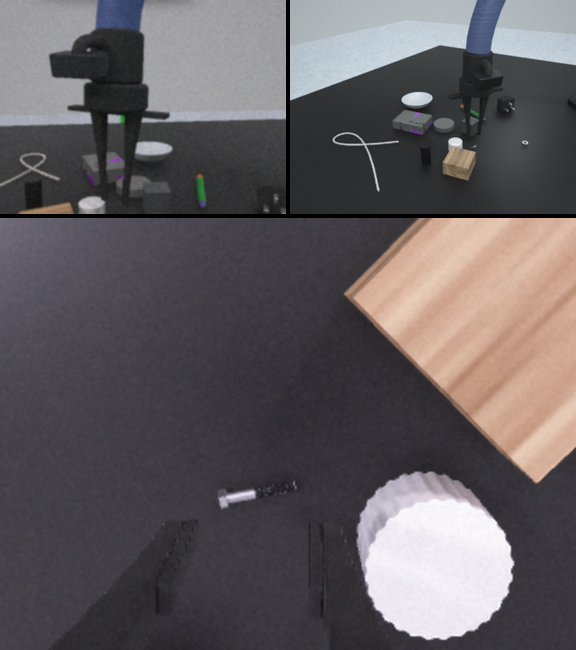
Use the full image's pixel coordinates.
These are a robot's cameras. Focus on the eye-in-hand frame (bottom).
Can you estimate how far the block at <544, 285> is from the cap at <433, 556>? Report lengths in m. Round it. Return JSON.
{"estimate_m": 0.07}
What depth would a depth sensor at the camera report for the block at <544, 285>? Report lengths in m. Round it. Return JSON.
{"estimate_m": 0.16}
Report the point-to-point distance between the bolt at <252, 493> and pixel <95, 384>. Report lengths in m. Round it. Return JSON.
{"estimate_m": 0.05}
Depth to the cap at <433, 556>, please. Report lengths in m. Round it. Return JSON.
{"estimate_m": 0.18}
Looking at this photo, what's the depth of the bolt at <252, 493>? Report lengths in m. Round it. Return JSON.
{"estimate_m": 0.20}
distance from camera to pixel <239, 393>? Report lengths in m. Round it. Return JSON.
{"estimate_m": 0.20}
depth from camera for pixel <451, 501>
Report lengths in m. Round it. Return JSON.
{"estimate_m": 0.18}
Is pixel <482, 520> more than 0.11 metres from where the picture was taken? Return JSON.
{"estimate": true}
